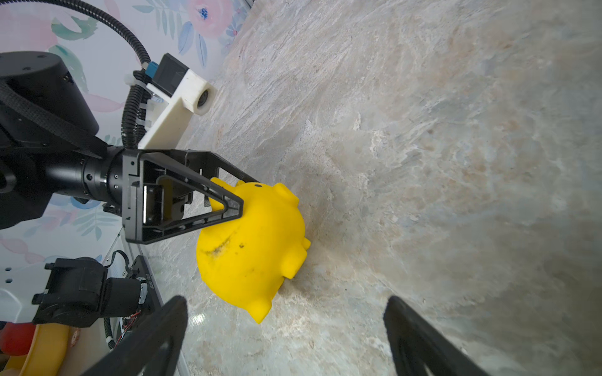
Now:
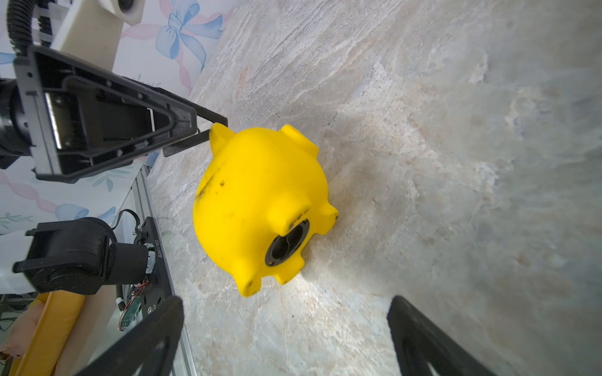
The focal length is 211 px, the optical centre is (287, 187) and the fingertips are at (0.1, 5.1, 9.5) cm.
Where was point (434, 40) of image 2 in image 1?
[335, 106]
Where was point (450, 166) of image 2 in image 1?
[347, 177]
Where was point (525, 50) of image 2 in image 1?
[375, 112]
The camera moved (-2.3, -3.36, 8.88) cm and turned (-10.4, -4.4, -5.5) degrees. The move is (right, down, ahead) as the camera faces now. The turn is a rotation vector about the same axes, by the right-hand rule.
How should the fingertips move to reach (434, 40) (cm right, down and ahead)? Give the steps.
Match in image 1: (335, 106)
Lens distortion: small
Without the rotation = (335, 106) rotated by (10.4, 4.4, 5.5) degrees = (368, 62)
Parallax in x = 368 - 434 = -66 px
Pixels from centre = 368 - 287 = 81 px
Depth = (focal length * move right - pixels from centre * move ahead) / parallax = (211 * (-2.3) - 81 * 8.88) / (-66) = (-485.3 - 719.28) / (-66) = -1204.58 / (-66) = 18.3 cm
Right of the camera ≈ 12.9 cm
Down from the camera ≈ -12.0 cm
Offset = (right, down, depth) - fingertips = (12.9, -12.0, 18.3) - (0.1, 5.1, 9.5) = (12.8, -17.1, 8.8) cm
Would the fingertips close on that exact spot? no
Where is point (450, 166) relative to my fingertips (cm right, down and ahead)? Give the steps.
Match in image 1: (347, 177)
Lens distortion: small
Without the rotation = (347, 177) rotated by (10.4, 4.4, 5.5) degrees = (369, 144)
Parallax in x = 369 - 450 = -81 px
Pixels from centre = 369 - 287 = 82 px
Depth = (focal length * move right - pixels from centre * move ahead) / parallax = (211 * (-2.3) - 82 * 8.88) / (-81) = (-485.3 - 728.16) / (-81) = -1213.46 / (-81) = 15.0 cm
Right of the camera = (x - centre x) * depth / focal length = (450 - 287) * 15.0 / 211 = 11.6 cm
Down from the camera = (y - centre y) * depth / focal length = (166 - 187) * 15.0 / 211 = -1.5 cm
Offset = (right, down, depth) - fingertips = (11.6, -1.5, 15.0) - (0.1, 5.1, 9.5) = (11.5, -6.6, 5.5) cm
Would the fingertips close on that exact spot? no
